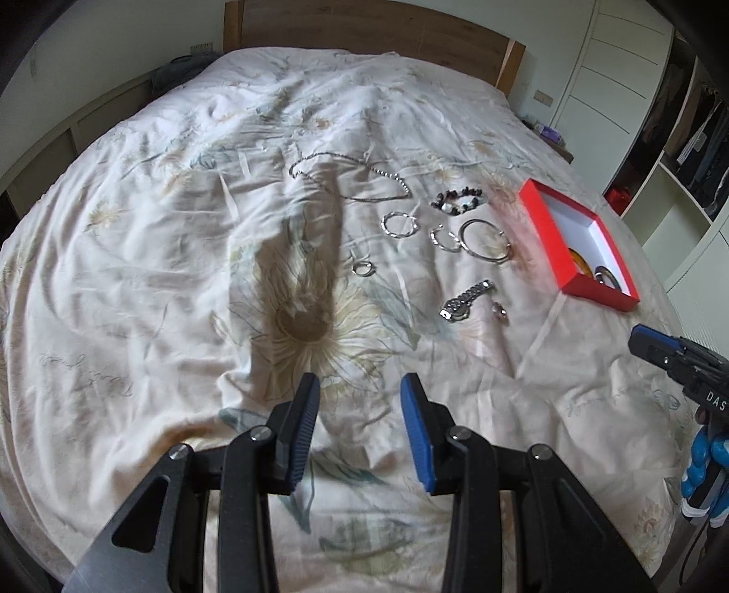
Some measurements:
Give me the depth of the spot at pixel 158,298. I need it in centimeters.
19.2 centimeters or so.
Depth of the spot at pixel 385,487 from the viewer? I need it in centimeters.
Around 14.6 centimeters.
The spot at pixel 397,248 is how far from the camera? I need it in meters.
Estimated at 0.288 meters.
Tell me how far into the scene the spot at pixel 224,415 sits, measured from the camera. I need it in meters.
It's about 0.141 meters away.
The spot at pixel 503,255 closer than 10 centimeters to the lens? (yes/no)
No.
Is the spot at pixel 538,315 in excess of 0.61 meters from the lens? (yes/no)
No.
